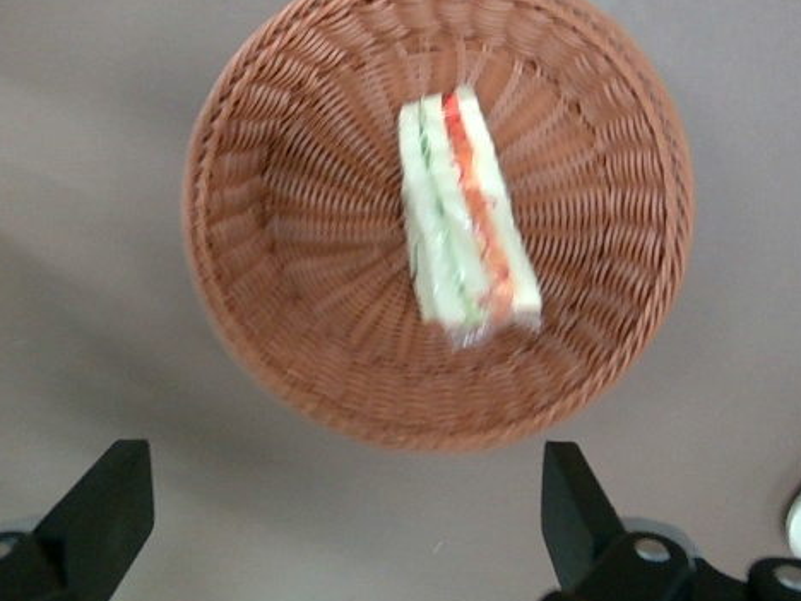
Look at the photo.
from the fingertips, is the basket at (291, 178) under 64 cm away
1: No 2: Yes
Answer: 2
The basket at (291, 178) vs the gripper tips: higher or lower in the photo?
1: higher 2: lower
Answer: 1
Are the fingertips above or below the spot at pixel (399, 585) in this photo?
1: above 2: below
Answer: 1
